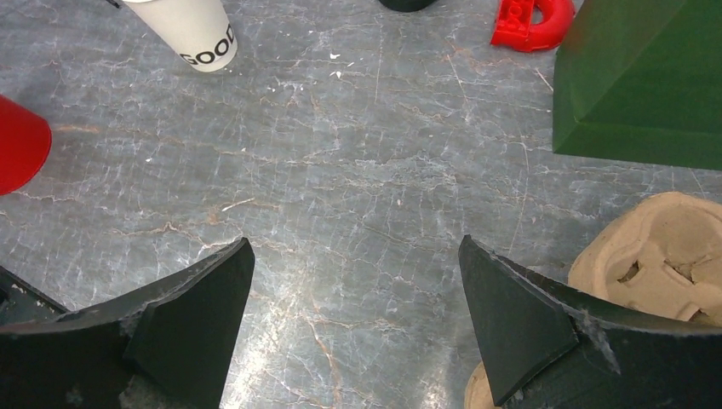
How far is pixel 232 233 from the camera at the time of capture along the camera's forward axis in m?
0.35

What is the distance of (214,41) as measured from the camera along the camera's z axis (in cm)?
38.3

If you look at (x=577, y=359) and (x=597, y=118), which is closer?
(x=577, y=359)

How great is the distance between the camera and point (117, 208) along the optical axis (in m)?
0.38

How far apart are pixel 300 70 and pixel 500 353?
1.202 feet

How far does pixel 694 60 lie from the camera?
0.21 m

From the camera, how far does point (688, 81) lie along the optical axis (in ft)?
0.74

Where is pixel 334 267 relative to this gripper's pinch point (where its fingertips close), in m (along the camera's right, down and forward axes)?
(-0.021, 0.038, 0.180)

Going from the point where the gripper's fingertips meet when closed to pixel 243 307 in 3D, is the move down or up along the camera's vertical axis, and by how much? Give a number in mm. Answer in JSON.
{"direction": "down", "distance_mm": 21}

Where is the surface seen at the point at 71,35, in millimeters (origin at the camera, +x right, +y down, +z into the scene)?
(-366, -216, 463)

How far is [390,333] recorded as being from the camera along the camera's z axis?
0.31 meters

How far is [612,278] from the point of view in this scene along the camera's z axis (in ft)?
0.82

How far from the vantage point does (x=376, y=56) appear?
396 millimetres

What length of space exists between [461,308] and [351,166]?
0.16 m

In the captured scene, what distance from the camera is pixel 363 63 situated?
0.40 m

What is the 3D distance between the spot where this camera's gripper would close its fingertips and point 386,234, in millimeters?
185

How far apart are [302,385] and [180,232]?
0.610 feet

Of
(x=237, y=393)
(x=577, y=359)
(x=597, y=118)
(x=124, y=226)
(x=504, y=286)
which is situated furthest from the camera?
(x=124, y=226)

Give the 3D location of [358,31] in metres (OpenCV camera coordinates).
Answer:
(0.000, -0.195, 0.410)

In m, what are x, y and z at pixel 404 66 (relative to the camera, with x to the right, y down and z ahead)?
(0.048, -0.146, 0.387)

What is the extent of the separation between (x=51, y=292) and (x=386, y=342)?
327mm

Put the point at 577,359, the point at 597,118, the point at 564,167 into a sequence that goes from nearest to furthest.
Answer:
the point at 577,359 → the point at 597,118 → the point at 564,167

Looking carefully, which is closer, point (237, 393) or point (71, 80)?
point (237, 393)

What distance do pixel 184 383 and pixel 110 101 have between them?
442 millimetres

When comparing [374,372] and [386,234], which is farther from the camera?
[386,234]

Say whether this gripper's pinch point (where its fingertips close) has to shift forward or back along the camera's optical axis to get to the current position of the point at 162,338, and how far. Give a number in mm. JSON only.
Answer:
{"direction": "back", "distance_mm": 68}

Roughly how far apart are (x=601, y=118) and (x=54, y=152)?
53.9cm
